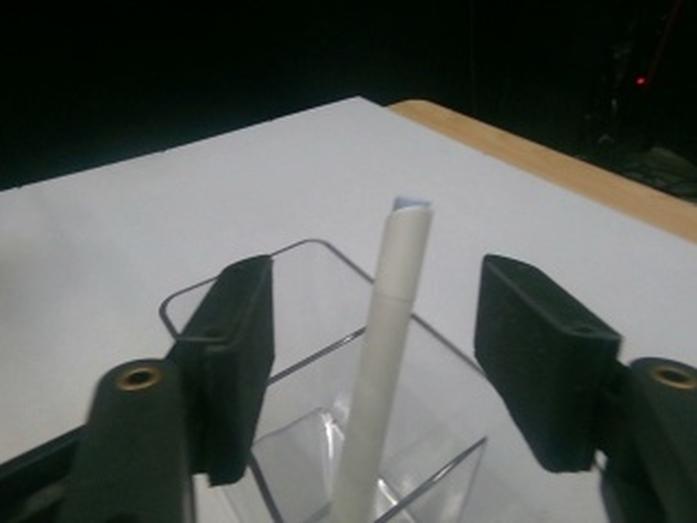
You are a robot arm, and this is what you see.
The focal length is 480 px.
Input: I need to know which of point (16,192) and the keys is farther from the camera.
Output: keys not visible
